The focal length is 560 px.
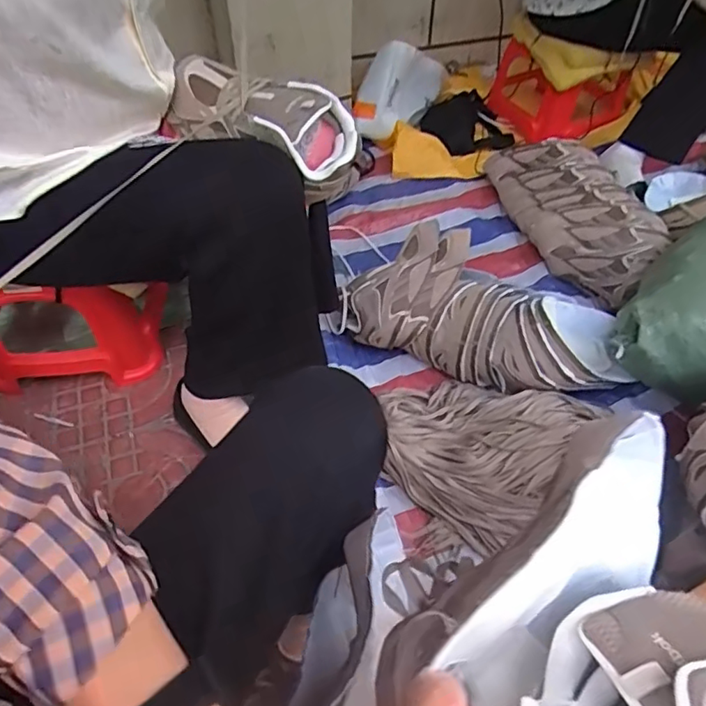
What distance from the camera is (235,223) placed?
68.9 cm

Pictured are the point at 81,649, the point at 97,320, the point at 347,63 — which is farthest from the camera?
the point at 347,63

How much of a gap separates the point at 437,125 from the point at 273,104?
112.5cm

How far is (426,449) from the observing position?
2.949 ft

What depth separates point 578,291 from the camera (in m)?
1.172

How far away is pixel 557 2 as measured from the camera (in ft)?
4.586

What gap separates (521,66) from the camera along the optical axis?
1.753m

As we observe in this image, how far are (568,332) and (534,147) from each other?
1.886 feet

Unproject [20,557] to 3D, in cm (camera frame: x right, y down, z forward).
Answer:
(-14.3, 8.8, 23.7)

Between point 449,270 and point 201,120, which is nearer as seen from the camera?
point 201,120

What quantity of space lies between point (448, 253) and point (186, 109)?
0.500 meters

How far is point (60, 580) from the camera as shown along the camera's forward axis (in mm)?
246

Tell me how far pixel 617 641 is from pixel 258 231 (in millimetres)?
574

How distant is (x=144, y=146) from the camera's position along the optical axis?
698mm

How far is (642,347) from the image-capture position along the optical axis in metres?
0.895

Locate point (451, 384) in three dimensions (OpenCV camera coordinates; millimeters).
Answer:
(177, 56, 1007)

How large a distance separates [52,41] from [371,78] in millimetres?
1217

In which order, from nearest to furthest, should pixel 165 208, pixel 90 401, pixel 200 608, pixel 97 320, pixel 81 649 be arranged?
1. pixel 81 649
2. pixel 200 608
3. pixel 165 208
4. pixel 97 320
5. pixel 90 401

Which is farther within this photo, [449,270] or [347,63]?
[347,63]

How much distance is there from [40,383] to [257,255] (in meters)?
0.530

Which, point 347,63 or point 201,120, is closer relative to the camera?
point 201,120

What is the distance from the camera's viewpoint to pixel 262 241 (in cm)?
72.3

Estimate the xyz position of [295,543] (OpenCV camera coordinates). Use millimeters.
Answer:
(-41, 135, 393)
